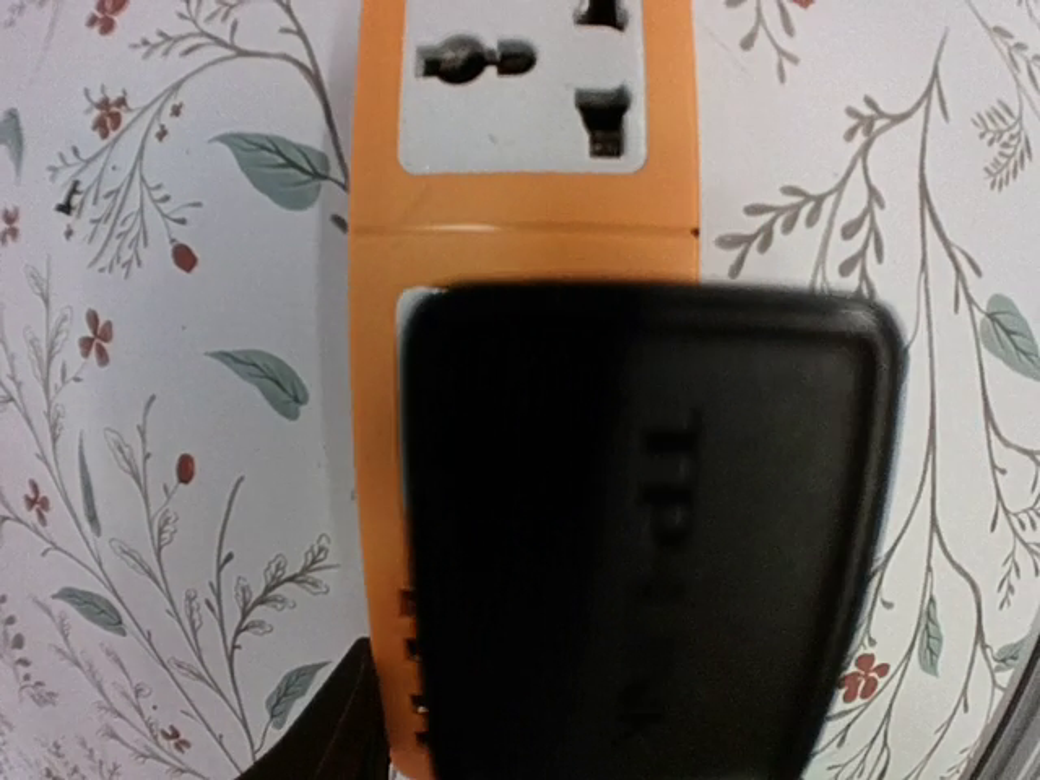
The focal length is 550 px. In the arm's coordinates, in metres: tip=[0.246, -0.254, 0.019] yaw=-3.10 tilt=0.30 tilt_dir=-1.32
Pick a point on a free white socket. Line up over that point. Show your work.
Free white socket: pixel (528, 106)
Where the gripper would land: (523, 611)
Gap right in the picture ≈ 0.002 m
Gap up in the picture ≈ 0.093 m
Picture right, in the arm's axes = (cos(yaw), sin(yaw)) = (cos(-3.10), sin(-3.10)) = (-0.999, -0.042)
Picture up, in the arm's axes = (-sin(yaw), cos(yaw)) = (0.042, -0.999)
Move = gap right · picture right + gap up · picture up = 0.002 · (-0.999, -0.042) + 0.093 · (0.042, -0.999) = (0.002, -0.093) m
Target = tip + move = (0.246, -0.254) + (0.002, -0.093) = (0.248, -0.347) m
Distance to move = √(0.002² + (-0.093)²) = 0.093 m
Lined up already (within 0.02 m)? 0.093 ≥ 0.02, so no
